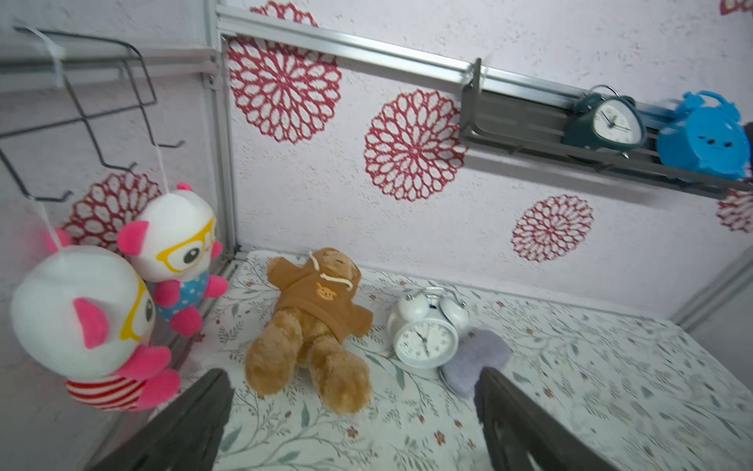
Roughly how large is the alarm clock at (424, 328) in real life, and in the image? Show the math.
Actual span ≈ 11.9 cm
Edge pixels: (392, 340), (467, 314)
Apparent span = √((467 − 392)² + (340 − 314)²) = 79 px
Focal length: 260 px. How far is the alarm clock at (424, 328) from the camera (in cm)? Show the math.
Depth = focal length × actual span / apparent span = 260 × 11.9 / 79 = 39.2 cm
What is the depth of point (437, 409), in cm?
39.7
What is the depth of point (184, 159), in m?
0.409
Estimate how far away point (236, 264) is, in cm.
56.9
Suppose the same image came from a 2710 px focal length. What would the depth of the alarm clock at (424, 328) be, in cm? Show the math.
Depth = focal length × actual span / apparent span = 2710 × 11.9 / 79 = 408.2 cm
